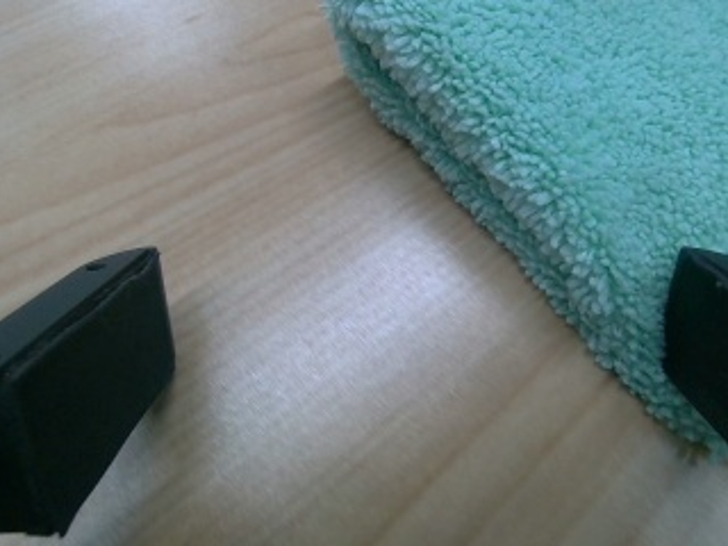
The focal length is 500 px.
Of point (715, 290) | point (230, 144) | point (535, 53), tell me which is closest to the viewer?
point (715, 290)

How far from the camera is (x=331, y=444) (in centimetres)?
9.1

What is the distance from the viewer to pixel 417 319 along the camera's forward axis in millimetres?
100

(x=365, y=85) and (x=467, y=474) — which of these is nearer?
(x=467, y=474)

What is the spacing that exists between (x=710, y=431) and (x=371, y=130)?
0.093 meters

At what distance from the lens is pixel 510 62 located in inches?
3.59

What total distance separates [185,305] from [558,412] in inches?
3.00

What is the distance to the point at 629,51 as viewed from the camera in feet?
0.325

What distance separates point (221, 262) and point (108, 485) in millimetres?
46

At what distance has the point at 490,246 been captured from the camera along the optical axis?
10.6 centimetres

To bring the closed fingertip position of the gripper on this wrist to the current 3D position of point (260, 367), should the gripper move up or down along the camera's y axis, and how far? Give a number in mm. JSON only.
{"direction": "down", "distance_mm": 23}

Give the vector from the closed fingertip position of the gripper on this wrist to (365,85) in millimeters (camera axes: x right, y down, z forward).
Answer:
(-8, -39, 6)

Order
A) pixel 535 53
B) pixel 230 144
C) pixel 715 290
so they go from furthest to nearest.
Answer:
pixel 230 144 > pixel 535 53 > pixel 715 290

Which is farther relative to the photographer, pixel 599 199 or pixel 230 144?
pixel 230 144

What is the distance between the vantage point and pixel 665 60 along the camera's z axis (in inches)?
3.91

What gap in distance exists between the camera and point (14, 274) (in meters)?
0.103

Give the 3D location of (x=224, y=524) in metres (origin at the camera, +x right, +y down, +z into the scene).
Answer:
(-0.024, 0.043, 0.086)

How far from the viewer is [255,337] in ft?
0.322

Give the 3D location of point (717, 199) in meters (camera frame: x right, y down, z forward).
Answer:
(0.066, -0.014, 0.088)

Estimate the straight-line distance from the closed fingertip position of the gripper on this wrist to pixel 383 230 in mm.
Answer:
6

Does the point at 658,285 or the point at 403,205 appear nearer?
the point at 658,285

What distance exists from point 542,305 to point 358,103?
65mm

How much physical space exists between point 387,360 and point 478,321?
20 millimetres

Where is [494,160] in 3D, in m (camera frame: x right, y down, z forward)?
(0.023, -0.020, 0.087)

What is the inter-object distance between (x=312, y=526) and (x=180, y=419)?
1.21 inches

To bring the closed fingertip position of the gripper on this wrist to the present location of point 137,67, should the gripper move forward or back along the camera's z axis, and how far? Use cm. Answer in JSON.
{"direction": "forward", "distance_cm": 1.8}

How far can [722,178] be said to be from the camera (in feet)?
0.295
